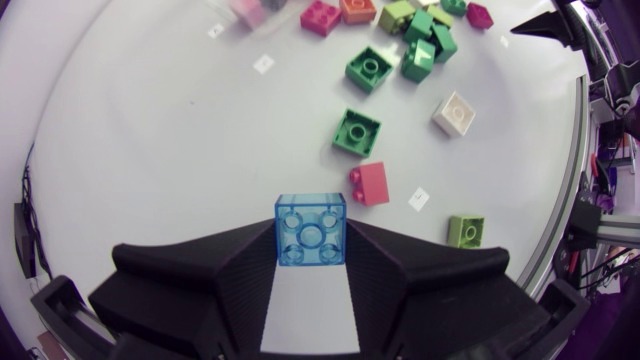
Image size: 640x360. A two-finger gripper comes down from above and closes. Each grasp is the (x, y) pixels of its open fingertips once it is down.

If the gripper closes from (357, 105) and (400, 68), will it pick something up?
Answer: No

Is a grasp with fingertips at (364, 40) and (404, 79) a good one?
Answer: No

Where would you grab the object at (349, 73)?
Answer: [[346, 56], [389, 93]]

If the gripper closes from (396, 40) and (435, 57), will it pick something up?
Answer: No

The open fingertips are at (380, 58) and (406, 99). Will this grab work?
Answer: No

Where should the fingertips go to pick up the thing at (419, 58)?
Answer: [[392, 56], [433, 74]]

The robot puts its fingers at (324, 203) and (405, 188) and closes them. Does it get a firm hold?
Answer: Yes

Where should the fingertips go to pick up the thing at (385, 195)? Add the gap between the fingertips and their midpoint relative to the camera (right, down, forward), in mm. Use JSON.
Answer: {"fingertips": [[337, 188], [390, 179]], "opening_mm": 47, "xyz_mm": [46, 18, 188]}

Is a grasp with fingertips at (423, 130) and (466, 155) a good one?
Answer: No

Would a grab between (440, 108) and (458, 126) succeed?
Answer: No

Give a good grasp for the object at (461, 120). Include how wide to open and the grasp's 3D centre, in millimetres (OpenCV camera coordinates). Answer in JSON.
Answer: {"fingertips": [[430, 99], [466, 136]], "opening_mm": 54, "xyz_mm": [138, -45, 192]}

